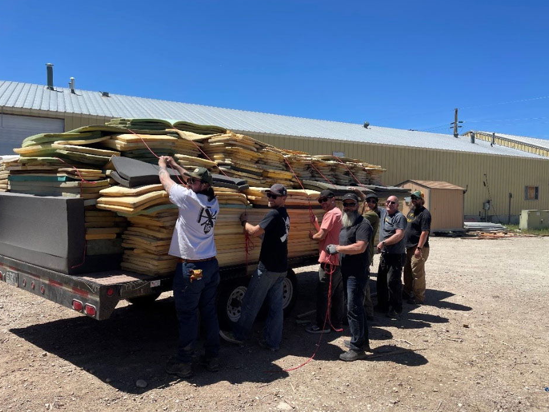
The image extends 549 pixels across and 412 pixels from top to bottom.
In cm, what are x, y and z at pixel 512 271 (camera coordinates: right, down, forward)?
(570, 158, 1065)

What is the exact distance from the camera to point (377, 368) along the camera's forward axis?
15.9 feet

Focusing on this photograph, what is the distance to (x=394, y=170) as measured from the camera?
22.9 m

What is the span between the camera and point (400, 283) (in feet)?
22.8

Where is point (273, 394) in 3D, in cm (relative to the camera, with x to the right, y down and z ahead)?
(-1, 177, 417)

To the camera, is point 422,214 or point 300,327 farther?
point 422,214

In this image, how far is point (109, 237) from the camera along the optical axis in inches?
189

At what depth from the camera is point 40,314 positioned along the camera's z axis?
252 inches

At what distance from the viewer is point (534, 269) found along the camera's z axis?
36.3 ft

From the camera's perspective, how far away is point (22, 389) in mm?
4156

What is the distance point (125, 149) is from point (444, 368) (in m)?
4.51

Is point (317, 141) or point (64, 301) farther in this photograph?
point (317, 141)

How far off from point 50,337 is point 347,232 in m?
3.89

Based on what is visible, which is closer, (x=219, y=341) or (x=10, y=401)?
(x=10, y=401)

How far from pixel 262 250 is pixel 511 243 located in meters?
14.9

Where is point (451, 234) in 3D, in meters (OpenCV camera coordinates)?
(7.60, 1.21, 19.13)

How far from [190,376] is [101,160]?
261 cm

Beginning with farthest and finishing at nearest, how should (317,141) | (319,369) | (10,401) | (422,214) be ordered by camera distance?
(317,141) → (422,214) → (319,369) → (10,401)

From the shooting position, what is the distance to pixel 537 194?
28.3 meters

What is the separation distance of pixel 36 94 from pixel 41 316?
43.0 ft

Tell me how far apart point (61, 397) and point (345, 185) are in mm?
5815

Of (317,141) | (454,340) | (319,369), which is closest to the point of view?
(319,369)

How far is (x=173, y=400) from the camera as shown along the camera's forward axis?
13.1 feet
